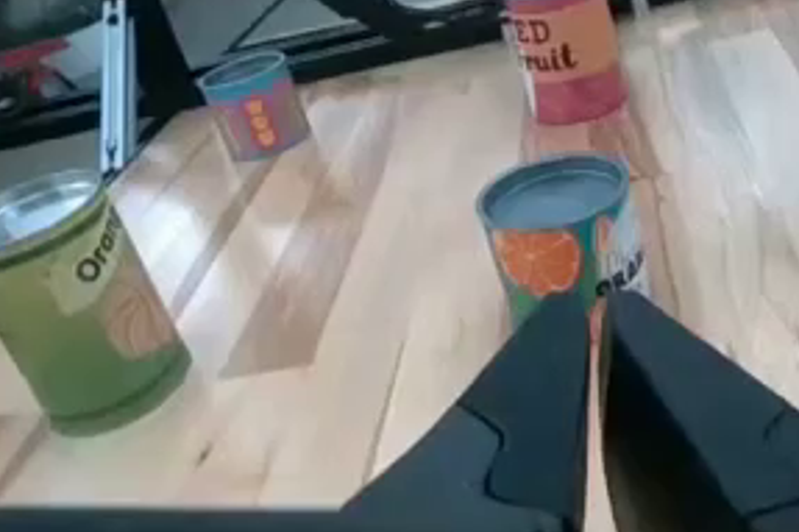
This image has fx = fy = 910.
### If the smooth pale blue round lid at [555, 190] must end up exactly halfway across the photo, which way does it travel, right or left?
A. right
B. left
B

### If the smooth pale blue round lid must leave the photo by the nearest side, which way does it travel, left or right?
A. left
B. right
B

